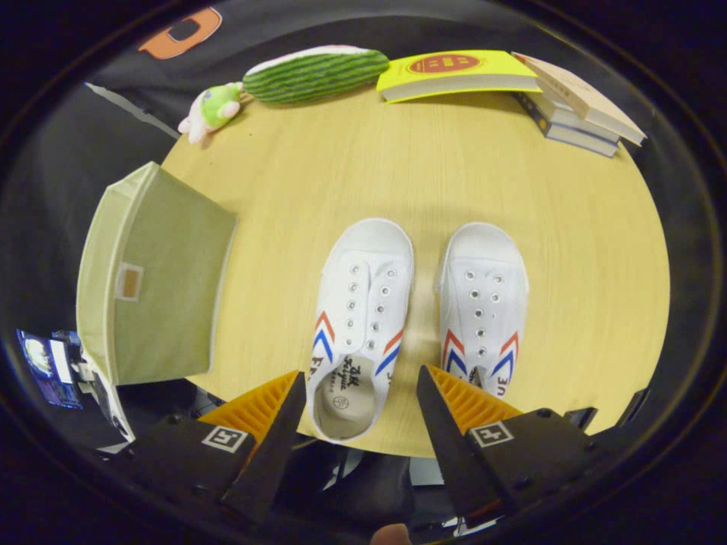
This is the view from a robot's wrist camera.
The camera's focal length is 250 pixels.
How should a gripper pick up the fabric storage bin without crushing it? Grip one of its upper edges gently, because the fabric sides could bend under pressure.
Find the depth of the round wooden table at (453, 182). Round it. The round wooden table at (453, 182) sits about 28 centimeters away.
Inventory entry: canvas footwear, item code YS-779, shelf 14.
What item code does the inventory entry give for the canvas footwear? The item code is YS-779.
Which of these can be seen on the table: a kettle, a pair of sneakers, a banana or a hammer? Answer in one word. Sneakers
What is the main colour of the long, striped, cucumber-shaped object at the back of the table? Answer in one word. Green
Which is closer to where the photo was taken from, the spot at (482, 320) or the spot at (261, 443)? The spot at (261, 443), by the look of it.
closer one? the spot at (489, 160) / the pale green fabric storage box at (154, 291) The pale green fabric storage box at (154, 291) is nearer the lens.
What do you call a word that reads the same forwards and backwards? A palindrome
